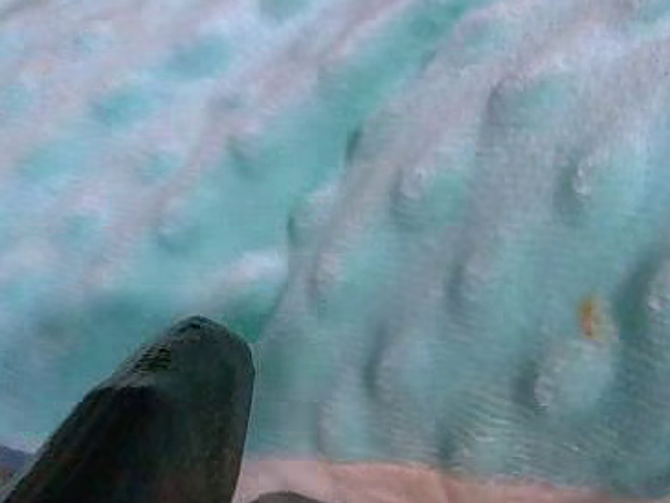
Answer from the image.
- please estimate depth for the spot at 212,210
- 5.0in.
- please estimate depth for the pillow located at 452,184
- 4.0in.
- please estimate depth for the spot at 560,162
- 3.6in.
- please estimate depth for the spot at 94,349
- 5.2in.
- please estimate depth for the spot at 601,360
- 3.4in.
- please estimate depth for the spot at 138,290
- 5.0in.
